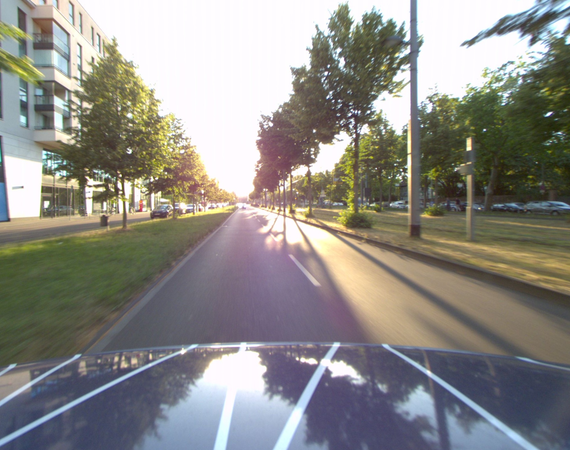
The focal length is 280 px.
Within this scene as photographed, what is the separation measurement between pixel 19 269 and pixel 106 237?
5815mm

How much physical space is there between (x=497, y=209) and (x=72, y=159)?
42209 mm

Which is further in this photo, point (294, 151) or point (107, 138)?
point (294, 151)

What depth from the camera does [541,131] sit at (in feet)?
53.3

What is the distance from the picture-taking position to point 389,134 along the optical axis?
111 feet

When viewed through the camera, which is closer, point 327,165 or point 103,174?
point 103,174

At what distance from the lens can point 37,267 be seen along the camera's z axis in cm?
580

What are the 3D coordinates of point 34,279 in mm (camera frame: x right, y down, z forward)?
(-5142, 1134, 5012)

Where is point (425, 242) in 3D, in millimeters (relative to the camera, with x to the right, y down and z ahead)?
(4610, 551, 10276)

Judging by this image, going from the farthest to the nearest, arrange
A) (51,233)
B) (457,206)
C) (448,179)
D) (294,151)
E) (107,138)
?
1. (448,179)
2. (457,206)
3. (294,151)
4. (51,233)
5. (107,138)

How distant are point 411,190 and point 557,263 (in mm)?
3787

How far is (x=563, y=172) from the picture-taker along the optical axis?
48397mm

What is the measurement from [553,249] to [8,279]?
45.7 ft

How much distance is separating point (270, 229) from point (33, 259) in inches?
474

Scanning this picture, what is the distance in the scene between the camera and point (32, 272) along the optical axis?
215 inches

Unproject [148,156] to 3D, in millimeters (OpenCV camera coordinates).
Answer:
(-6305, -3126, 11623)

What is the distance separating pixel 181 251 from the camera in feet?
26.2

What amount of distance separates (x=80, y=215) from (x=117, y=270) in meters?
30.7

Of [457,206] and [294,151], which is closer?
[294,151]

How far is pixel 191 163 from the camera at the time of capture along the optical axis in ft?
75.7

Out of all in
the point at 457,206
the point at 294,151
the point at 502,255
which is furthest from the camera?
the point at 457,206

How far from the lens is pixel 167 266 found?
643 centimetres

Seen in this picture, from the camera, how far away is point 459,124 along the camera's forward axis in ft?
79.7
